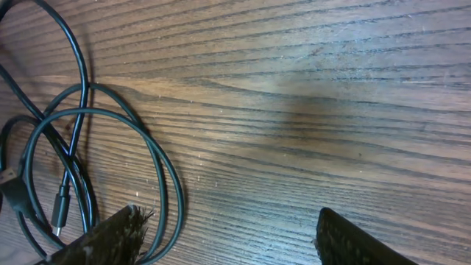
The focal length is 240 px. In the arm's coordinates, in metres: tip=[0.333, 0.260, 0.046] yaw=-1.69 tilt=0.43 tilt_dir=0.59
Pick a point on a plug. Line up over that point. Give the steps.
Plug: at (62, 197)
Going straight down, the gripper lands at: (258, 179)
Error right in the image ≈ -0.160 m
Error up in the image ≈ -0.030 m
Image right, in the arm's axes = (cos(yaw), sin(yaw)) = (cos(-1.69), sin(-1.69)) = (-0.119, -0.993)
Image up, in the arm's axes = (-sin(yaw), cos(yaw)) = (0.993, -0.119)
Move = error right · image right + error up · image up = -0.160 · (-0.119, -0.993) + (-0.030) · (0.993, -0.119) = (-0.011, 0.162) m
Target = tip + move = (0.333, 0.260) + (-0.011, 0.162) = (0.322, 0.422) m
Length of the move = √((-0.011)² + 0.162²) = 0.162 m
Lined up already (within 0.02 m)? 0.162 ≥ 0.02, so no
